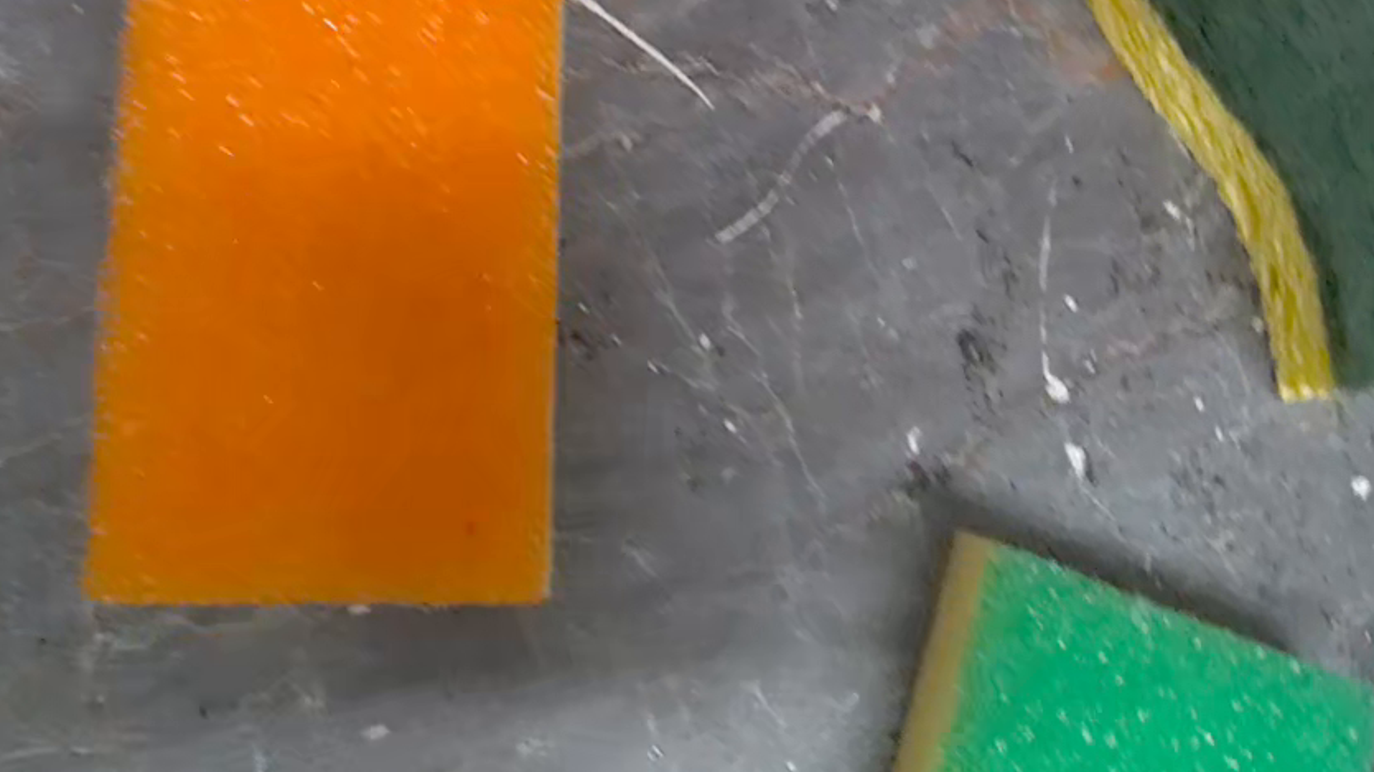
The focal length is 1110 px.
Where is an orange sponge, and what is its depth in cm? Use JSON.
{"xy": [338, 127], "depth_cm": 17.5}
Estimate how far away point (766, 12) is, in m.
0.207
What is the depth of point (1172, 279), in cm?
20.8
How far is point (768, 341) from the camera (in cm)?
19.8
